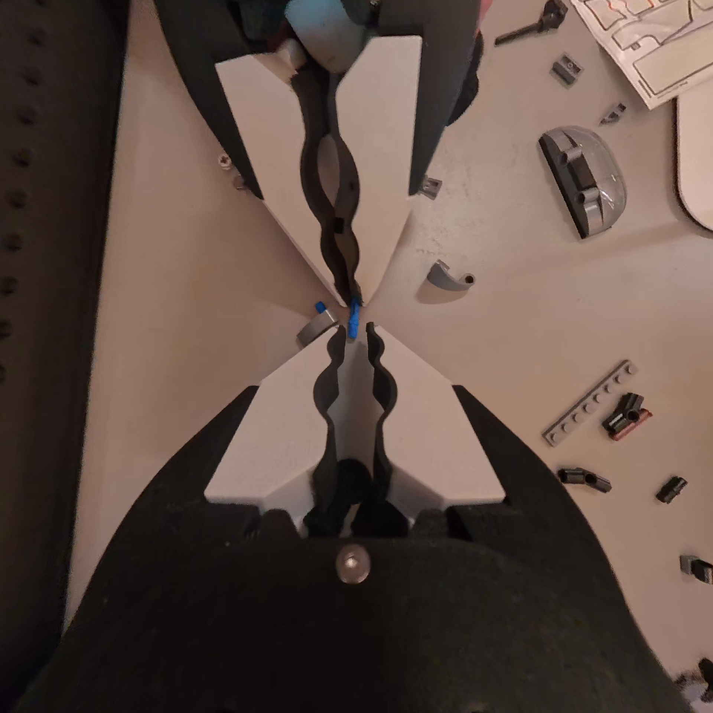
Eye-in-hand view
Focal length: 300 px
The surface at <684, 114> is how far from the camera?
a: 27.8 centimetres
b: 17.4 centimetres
b
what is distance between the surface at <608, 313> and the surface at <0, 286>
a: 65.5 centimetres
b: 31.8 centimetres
b
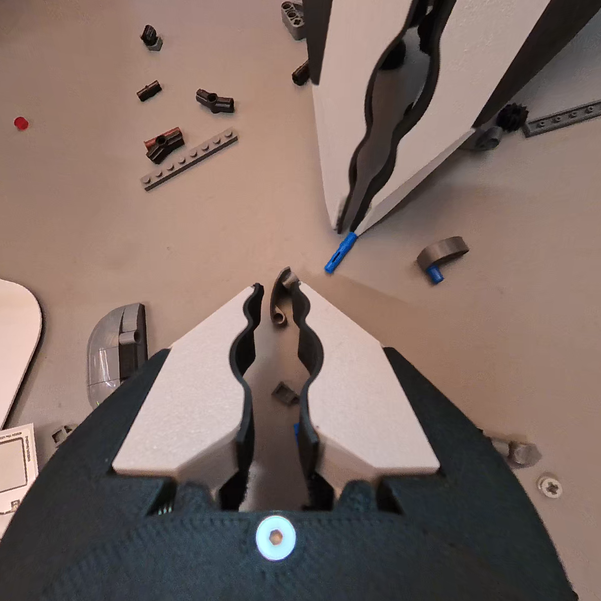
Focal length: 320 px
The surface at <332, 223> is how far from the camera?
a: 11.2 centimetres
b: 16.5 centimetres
b
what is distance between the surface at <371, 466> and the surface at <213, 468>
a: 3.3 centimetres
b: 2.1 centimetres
a
